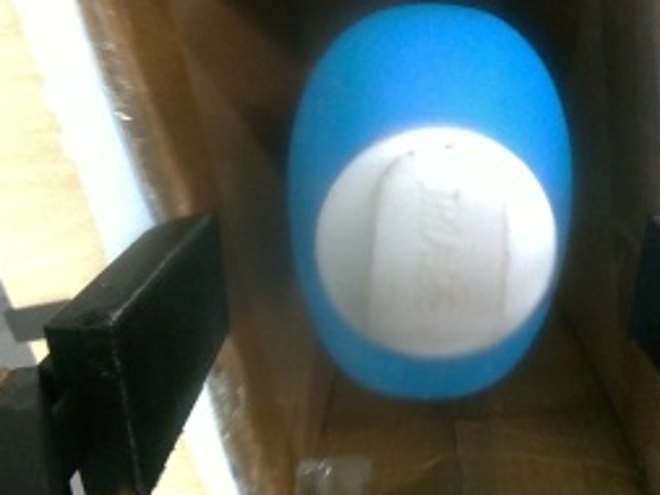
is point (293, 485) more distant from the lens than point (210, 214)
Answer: yes
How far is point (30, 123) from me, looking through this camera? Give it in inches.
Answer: about 12.2 inches
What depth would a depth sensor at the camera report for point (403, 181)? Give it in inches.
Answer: about 2.9 inches
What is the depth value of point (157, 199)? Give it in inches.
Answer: about 3.7 inches
